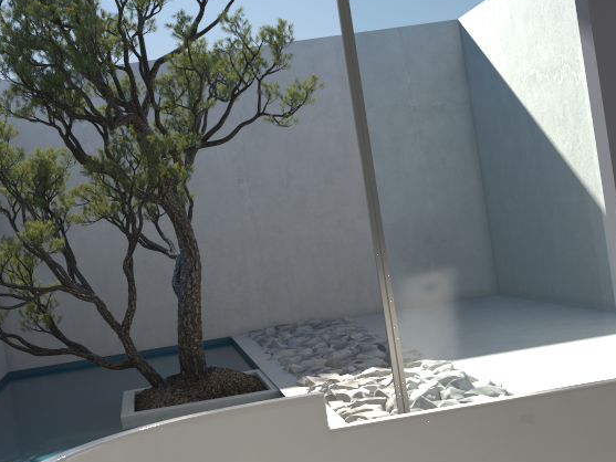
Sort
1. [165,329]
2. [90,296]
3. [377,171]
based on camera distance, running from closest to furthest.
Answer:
[377,171] → [90,296] → [165,329]

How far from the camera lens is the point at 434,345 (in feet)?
12.2

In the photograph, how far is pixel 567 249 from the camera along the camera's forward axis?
3803mm

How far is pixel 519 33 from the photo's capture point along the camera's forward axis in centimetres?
378

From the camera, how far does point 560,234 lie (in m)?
3.80

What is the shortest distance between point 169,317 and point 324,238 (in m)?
1.69

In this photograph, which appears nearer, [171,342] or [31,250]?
[31,250]

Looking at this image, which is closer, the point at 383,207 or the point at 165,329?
the point at 383,207

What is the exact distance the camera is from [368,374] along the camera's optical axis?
609cm

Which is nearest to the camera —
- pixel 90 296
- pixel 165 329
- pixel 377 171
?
pixel 377 171

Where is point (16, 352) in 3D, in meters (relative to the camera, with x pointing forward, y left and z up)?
(9.10, 2.77, -1.15)

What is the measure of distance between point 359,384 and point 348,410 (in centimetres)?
71

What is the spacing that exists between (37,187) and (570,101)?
4102 mm

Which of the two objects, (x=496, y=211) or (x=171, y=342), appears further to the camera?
(x=171, y=342)

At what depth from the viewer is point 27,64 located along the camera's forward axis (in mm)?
5292

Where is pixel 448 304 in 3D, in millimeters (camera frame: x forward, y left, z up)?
(3721, -523, -276)

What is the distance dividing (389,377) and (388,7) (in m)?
2.84

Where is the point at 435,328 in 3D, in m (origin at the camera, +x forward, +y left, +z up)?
(3.71, -0.47, -0.37)

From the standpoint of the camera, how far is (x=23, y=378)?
8.82m

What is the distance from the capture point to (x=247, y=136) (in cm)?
949

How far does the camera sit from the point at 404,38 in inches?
146

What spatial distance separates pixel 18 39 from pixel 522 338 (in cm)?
301

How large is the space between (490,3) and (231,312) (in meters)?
6.10
